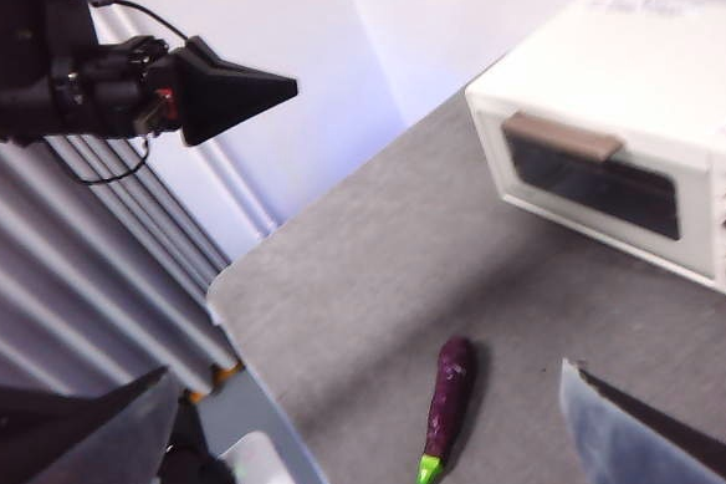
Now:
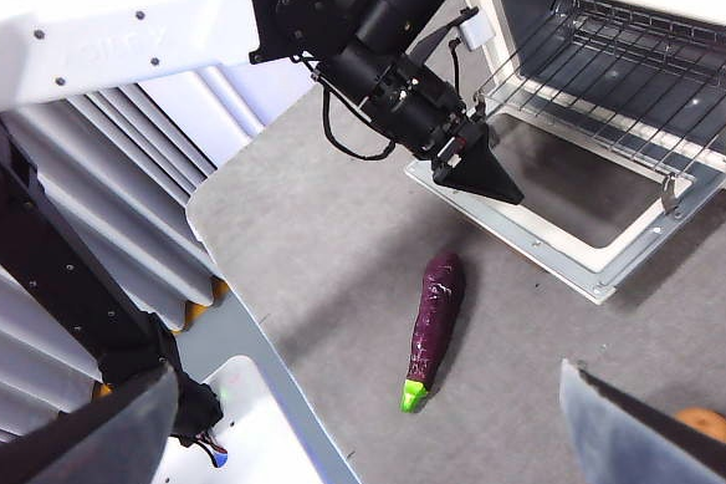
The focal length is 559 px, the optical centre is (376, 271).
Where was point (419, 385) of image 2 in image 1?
[436, 460]
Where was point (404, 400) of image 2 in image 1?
[420, 476]
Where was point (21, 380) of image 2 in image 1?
hidden
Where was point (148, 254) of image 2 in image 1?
[150, 339]
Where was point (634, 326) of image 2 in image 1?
hidden
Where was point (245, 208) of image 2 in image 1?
[265, 293]
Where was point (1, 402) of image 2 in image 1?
out of view
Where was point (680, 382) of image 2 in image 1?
hidden
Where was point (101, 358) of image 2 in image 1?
hidden
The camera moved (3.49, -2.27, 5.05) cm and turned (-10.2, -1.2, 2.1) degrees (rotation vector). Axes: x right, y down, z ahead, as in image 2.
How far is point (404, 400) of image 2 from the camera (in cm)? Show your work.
Same point in image 1: (420, 476)
Lens distortion: small
Without the rotation = (420, 476) rotated by (10.2, 1.2, -2.1) degrees = (435, 367)
Shift in y = 367 − 400 = -33 px
Pixels from centre = 367 − 271 = 96 px
Depth = (focal length × move down − pixels from centre × move ahead) / shift = (559 × (-2.27) − 96 × 5.05) / (-33) = (-1268.93 − 484.8) / (-33) = -1753.73 / (-33) = 53.1 cm
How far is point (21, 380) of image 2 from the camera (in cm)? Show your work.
Same point in image 1: hidden, so can't triangulate
Estimated depth ≈ 167.7 cm
